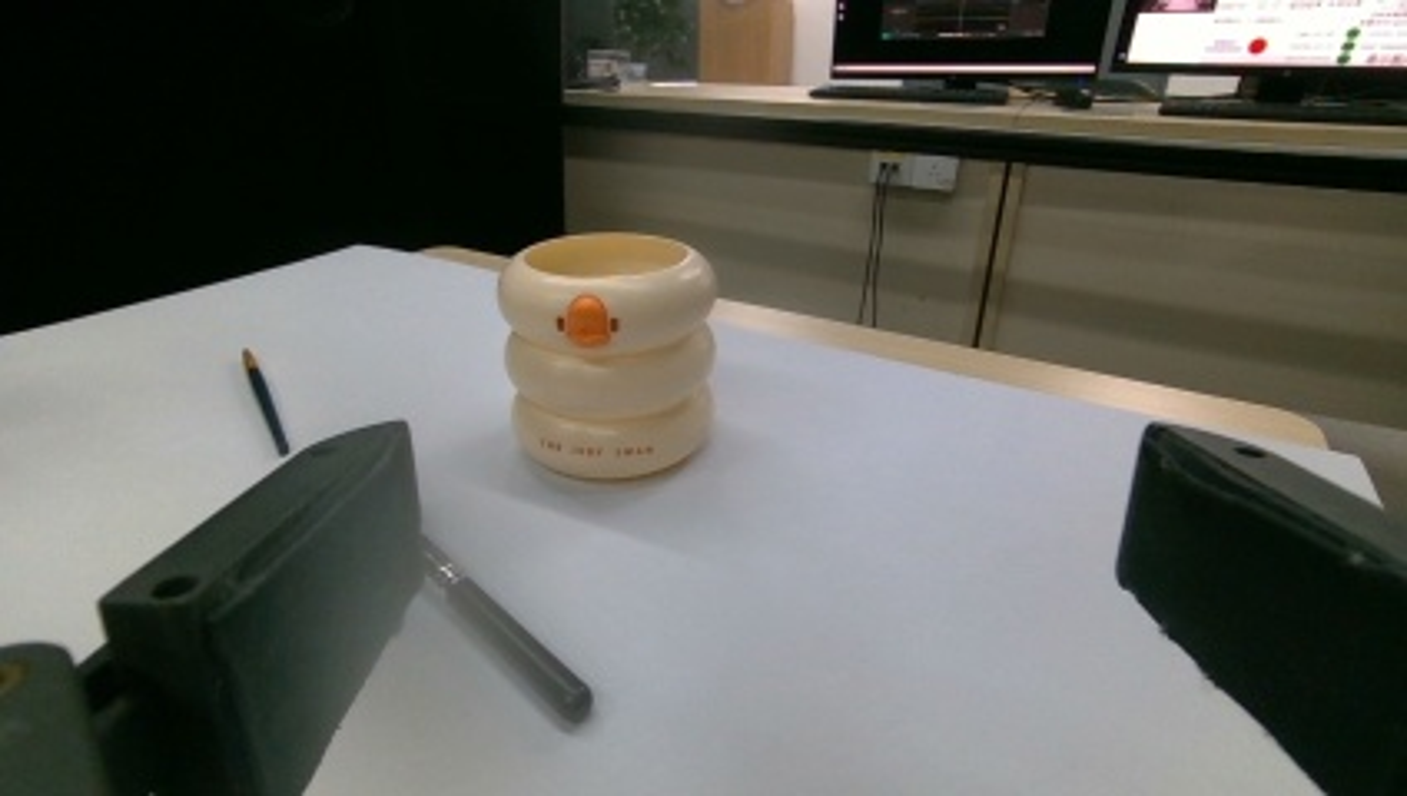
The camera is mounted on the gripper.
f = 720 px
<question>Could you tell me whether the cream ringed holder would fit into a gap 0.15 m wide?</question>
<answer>Yes</answer>
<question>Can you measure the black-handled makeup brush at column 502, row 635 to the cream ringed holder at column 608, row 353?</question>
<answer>0.122 m</answer>
